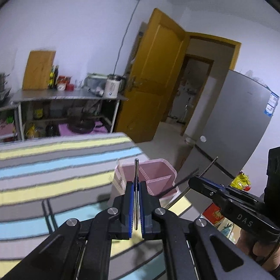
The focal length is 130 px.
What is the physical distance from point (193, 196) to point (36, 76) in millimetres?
2085

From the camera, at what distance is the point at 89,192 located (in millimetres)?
347

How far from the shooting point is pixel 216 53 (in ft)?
6.936

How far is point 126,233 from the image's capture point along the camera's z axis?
0.062 meters

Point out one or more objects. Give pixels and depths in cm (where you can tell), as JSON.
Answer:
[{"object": "striped cloth", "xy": [37, 170], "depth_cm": 33.4}, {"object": "thin metal utensil", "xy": [136, 172]}]

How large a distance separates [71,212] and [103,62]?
1.670 metres

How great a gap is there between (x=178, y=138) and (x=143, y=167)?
271.0 centimetres

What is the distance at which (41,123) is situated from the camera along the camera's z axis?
124.4 centimetres

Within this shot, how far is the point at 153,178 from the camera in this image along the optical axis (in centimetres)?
36.9

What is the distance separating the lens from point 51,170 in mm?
357

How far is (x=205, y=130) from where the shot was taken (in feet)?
3.509

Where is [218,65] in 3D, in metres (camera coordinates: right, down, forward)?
(1.702, -1.663, 2.184)

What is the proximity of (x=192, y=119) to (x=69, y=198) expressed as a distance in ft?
10.164

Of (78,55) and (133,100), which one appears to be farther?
(133,100)

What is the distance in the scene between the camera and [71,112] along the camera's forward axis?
1.391 m

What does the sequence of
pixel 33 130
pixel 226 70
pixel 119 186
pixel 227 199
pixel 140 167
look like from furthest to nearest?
pixel 226 70 → pixel 33 130 → pixel 140 167 → pixel 119 186 → pixel 227 199

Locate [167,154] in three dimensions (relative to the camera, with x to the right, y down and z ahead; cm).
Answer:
(46.4, 23.5, 216.2)

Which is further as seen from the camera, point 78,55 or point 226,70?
point 226,70
